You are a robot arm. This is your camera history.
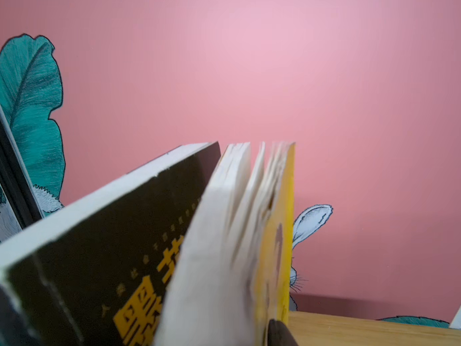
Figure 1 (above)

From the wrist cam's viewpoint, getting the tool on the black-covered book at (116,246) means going up.
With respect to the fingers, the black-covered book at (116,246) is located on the left.
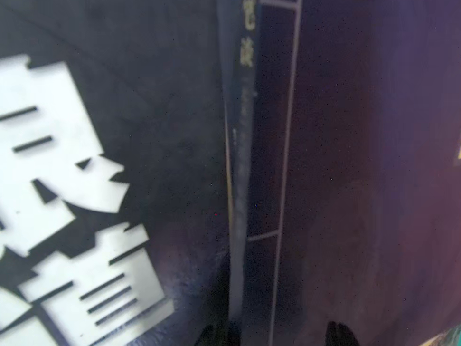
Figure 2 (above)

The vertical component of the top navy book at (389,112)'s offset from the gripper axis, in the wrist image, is 5.8 centimeters up.
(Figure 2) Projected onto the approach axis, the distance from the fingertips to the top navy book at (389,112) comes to 2.4 centimeters.
